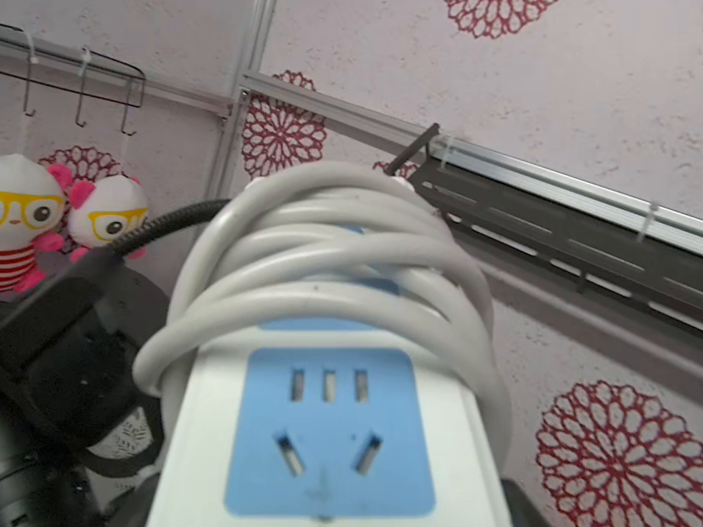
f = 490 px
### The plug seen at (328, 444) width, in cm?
I'd estimate 3 cm.

